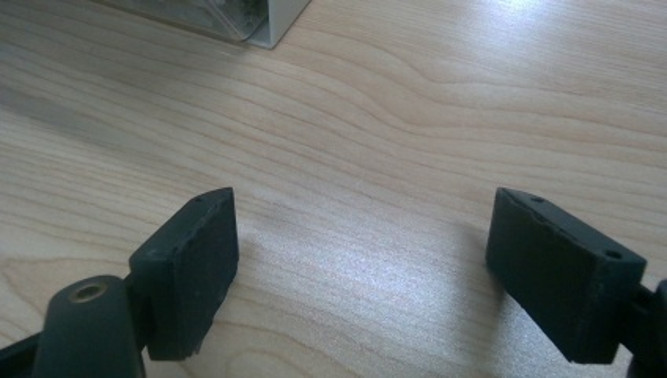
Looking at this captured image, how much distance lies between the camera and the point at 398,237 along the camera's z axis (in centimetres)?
10.7

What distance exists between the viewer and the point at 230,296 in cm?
9.9

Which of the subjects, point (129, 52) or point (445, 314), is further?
point (129, 52)

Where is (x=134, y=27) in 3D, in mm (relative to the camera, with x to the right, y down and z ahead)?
(-92, -74, 157)

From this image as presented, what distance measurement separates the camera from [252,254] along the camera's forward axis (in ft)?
0.344

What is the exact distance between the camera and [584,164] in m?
0.120

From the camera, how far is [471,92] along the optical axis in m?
0.136

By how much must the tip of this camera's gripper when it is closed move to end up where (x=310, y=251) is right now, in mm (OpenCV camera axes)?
(-16, 13, -7)

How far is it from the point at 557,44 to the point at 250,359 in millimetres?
173

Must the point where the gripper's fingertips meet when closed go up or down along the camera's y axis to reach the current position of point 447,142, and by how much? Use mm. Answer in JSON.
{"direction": "up", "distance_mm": 23}

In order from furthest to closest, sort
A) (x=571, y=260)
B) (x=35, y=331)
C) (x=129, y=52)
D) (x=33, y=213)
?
(x=129, y=52) > (x=33, y=213) > (x=35, y=331) > (x=571, y=260)

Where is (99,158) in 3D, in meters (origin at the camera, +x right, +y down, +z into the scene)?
(-0.084, -0.011, 0.122)

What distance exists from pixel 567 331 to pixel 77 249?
131 mm

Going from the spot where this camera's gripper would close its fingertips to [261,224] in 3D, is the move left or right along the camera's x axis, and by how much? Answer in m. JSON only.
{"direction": "left", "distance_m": 0.032}

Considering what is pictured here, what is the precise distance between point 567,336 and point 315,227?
0.226ft

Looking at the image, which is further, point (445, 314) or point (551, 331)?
point (445, 314)

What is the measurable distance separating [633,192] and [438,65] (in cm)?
8.4

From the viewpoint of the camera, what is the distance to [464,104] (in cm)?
13.3

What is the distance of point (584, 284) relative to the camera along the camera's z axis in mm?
61

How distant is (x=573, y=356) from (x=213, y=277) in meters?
0.071

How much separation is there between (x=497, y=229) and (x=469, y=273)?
0.85 inches

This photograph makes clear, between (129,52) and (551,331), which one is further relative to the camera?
(129,52)

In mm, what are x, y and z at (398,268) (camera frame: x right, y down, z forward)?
(20, 24, 103)

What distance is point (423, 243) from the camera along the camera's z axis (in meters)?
0.107

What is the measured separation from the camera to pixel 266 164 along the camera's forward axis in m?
0.120

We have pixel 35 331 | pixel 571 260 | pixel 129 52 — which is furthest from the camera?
pixel 129 52

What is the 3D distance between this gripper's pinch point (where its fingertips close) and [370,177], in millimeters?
12
